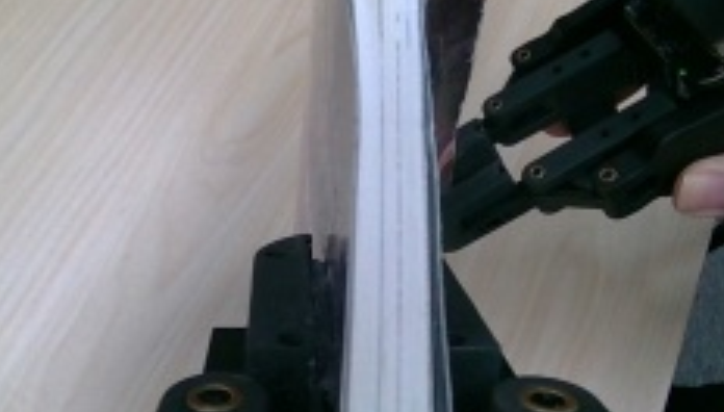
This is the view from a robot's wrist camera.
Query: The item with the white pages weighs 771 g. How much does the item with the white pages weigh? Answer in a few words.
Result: 771 g
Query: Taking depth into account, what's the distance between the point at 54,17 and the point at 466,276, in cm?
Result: 28.2cm
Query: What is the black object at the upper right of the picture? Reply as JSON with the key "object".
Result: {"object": "jointed black gripper"}
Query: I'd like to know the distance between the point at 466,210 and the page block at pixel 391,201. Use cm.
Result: Around 16.8cm, point to point.
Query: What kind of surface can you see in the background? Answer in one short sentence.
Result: It is a pale surface with a wood grain.
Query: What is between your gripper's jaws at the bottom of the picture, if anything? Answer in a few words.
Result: a book, seen edge-on
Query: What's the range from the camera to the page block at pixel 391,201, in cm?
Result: 7.8cm or so.
